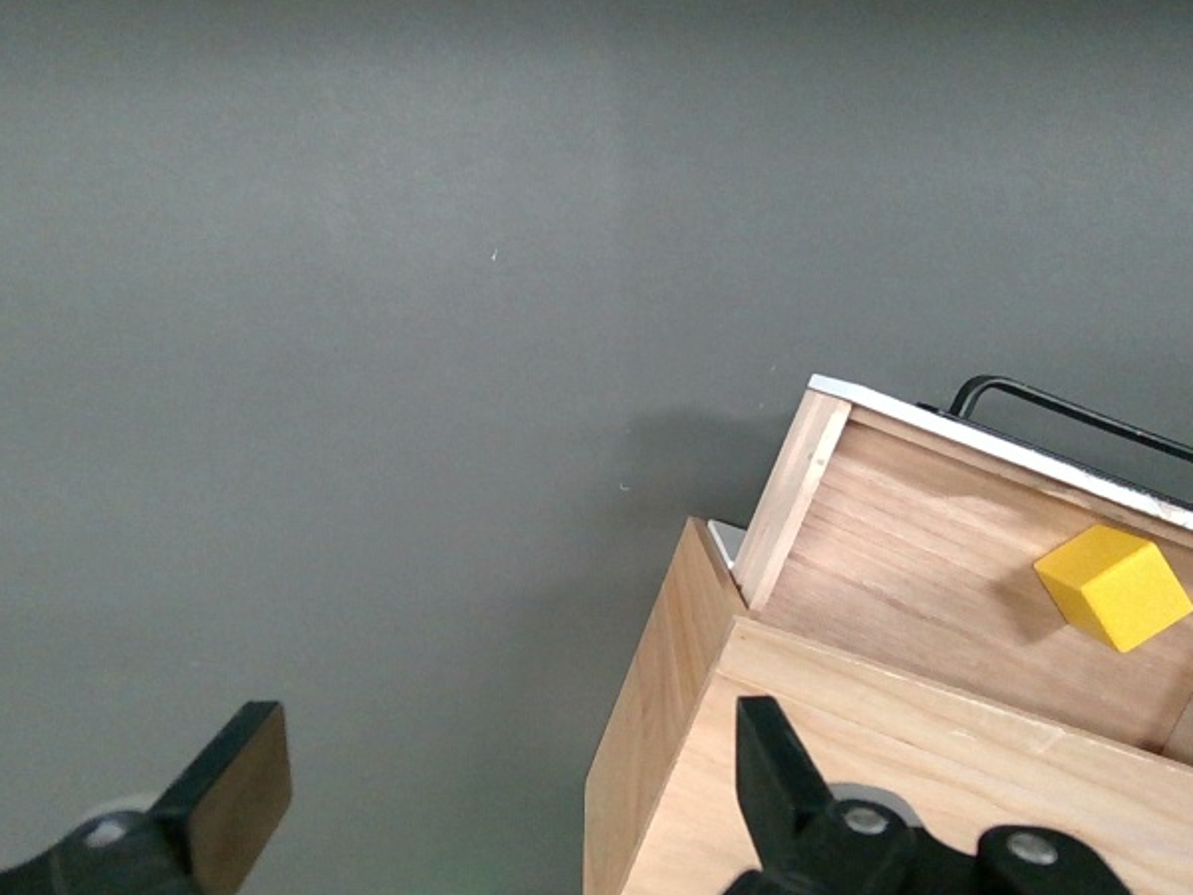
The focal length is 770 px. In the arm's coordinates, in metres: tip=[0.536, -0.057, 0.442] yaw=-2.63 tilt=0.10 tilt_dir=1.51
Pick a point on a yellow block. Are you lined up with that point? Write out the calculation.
Yellow block: at (1110, 583)
Where the gripper would land: (581, 438)
Error right in the picture ≈ 0.306 m
Error up in the picture ≈ -0.062 m
Picture right, in the arm's axes = (cos(yaw), sin(yaw)) = (cos(-2.63), sin(-2.63)) = (-0.872, -0.490)
Picture up, in the arm's axes = (-sin(yaw), cos(yaw)) = (0.490, -0.872)
Move = error right × picture right + error up × picture up = 0.306 × (-0.872, -0.490) + (-0.062) × (0.490, -0.872) = (-0.297, -0.096) m
New position = tip + move = (0.536, -0.057) + (-0.297, -0.096) = (0.239, -0.153) m
Distance to move = √((-0.297)² + (-0.096)²) = 0.312 m
Lined up (within 0.02 m)? 0.312 ≥ 0.02, so no
